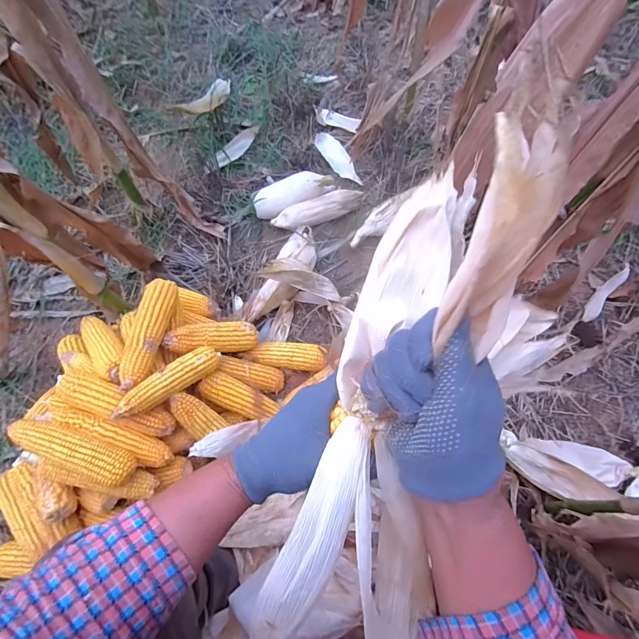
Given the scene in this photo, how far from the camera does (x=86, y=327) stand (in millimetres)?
724

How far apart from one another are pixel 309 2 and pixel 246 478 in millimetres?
1900

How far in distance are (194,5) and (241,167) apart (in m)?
0.928

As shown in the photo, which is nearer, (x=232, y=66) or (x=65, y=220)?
(x=65, y=220)

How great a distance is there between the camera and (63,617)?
0.229m

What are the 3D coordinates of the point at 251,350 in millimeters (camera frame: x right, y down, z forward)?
(-152, 70, 816)

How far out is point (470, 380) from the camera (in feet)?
0.693

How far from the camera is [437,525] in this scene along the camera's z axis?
0.247m

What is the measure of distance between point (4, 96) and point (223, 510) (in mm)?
1728

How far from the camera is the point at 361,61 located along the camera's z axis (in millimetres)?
1234

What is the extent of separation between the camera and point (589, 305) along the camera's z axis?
2.907ft

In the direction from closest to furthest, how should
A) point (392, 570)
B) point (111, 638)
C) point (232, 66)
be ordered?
point (111, 638)
point (392, 570)
point (232, 66)

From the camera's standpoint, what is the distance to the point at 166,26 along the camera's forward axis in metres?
1.434

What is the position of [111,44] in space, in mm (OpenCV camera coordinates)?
(-765, -1014, 1345)

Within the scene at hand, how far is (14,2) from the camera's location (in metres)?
0.380

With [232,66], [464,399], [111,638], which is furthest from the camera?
[232,66]

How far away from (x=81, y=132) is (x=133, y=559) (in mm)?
540

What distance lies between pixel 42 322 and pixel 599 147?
115.6 centimetres

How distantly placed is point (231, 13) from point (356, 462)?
6.365ft

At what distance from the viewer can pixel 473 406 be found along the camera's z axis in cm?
21.0

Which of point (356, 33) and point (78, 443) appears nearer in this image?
point (78, 443)

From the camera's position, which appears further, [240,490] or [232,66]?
[232,66]

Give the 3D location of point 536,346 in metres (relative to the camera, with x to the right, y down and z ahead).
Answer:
(0.200, 0.025, 0.337)
